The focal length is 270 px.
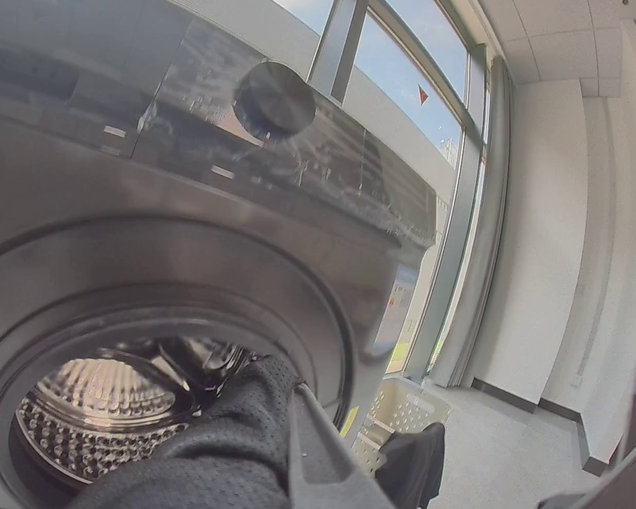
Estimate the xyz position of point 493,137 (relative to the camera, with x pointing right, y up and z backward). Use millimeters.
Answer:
(1522, 950, -1985)

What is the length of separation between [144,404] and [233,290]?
44.1cm

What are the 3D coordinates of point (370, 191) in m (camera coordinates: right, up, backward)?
(0.052, 0.062, -0.263)

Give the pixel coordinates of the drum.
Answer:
(95,412)

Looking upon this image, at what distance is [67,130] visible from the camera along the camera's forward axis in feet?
0.325

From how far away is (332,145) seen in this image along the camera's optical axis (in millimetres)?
226

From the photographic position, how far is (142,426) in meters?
0.412

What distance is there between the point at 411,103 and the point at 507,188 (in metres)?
1.240

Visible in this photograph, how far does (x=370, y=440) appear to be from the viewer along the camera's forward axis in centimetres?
59.0

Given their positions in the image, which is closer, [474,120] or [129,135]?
[129,135]

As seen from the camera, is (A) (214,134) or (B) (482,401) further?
(B) (482,401)

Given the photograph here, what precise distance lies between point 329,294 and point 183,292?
0.138 metres

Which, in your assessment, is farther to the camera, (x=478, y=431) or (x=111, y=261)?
(x=478, y=431)

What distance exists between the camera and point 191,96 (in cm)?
13.7

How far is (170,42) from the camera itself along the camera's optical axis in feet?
0.406

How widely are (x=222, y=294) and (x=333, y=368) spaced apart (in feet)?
0.569

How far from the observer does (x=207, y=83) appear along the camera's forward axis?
144 millimetres

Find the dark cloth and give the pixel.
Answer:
(189, 484)

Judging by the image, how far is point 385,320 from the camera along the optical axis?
34.2 cm
